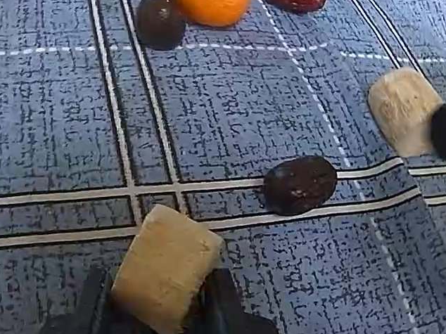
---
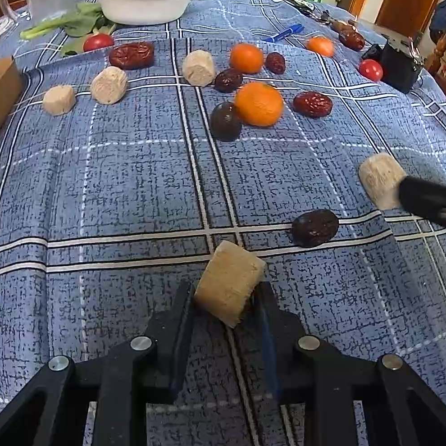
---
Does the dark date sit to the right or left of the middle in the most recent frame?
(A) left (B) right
B
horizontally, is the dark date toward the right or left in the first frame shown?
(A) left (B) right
B
